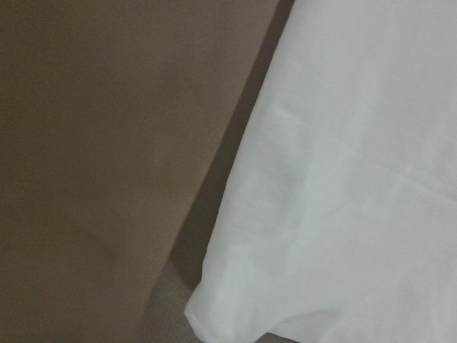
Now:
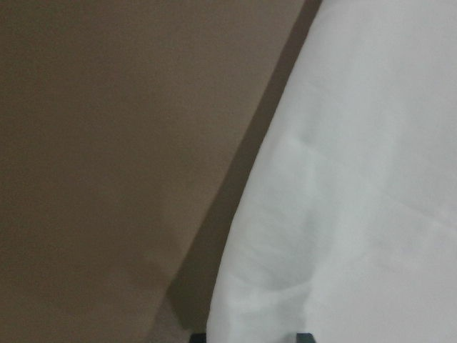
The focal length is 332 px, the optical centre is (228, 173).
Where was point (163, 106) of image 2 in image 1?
[164, 83]
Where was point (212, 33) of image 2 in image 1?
[205, 16]
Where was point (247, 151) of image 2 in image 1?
[239, 120]
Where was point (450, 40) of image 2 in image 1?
[414, 16]
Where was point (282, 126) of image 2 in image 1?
[269, 97]
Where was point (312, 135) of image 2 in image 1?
[295, 105]
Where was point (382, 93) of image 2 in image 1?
[355, 65]
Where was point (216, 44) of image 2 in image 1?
[209, 26]
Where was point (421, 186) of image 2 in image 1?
[389, 147]
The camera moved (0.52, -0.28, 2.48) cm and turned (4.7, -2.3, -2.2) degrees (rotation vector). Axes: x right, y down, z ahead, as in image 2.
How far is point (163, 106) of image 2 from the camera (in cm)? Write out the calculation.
Match in image 1: (164, 83)
Lens distortion: small
Without the rotation = (164, 83) rotated by (-4.7, 2.3, 2.2) degrees = (182, 110)
Shift in x = 182 − 163 = 19 px
Pixels from centre = 182 − 228 = -46 px
Depth = (focal length × move right − pixels from centre × move ahead) / shift = (332 × 0.52 − (-46) × 2.48) / 19 = (172.64 − (-114.08)) / 19 = 286.72 / 19 = 15.1 cm
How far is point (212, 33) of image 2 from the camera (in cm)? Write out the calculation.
Match in image 1: (205, 16)
Lens distortion: small
Without the rotation = (205, 16) rotated by (-4.7, 2.3, 2.2) degrees = (224, 48)
Shift in y = 48 − 33 = 15 px
Pixels from centre = 48 − 173 = -125 px
Depth = (focal length × move down − pixels from centre × move ahead) / shift = (332 × (-0.28) − (-125) × 2.48) / 15 = (-92.96 − (-310)) / 15 = 217.04 / 15 = 14.5 cm
